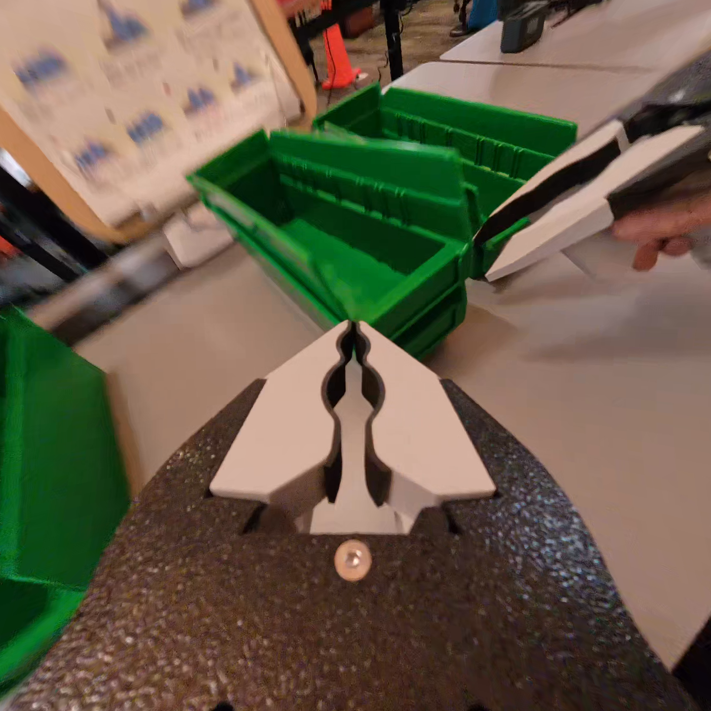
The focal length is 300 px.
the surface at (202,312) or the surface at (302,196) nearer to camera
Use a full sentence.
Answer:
When the surface at (202,312) and the surface at (302,196) are compared by distance to the camera, the closer is the surface at (302,196).
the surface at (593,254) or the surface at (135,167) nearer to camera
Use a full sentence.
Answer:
When the surface at (593,254) and the surface at (135,167) are compared by distance to the camera, the closer is the surface at (593,254).
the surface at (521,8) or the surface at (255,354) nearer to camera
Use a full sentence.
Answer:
When the surface at (521,8) and the surface at (255,354) are compared by distance to the camera, the closer is the surface at (255,354).
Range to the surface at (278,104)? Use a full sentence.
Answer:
The distance from the camera to the surface at (278,104) comes out to 37.8 centimeters.
